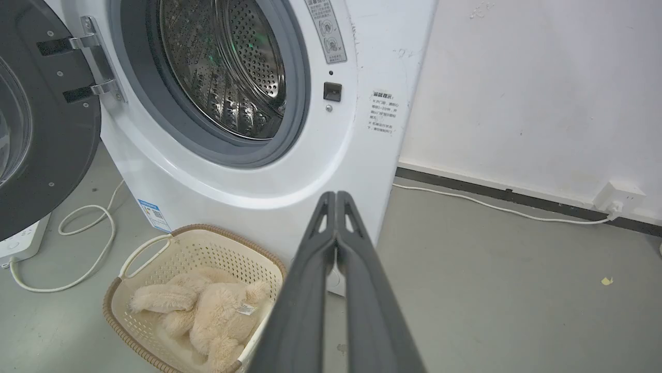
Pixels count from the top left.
sensor-to-plush at <207, 311> distance: 441 mm
sensor-to-spot at pixel <85, 73> distance: 393 mm
the spot at pixel <195, 129> range from camera: 492 mm
the basket at <130, 259> depth (from camera): 468 mm
the spot at pixel <176, 259> depth from viewpoint: 561 mm
the plush at <207, 311> / the basket at <130, 259> distance: 181 mm
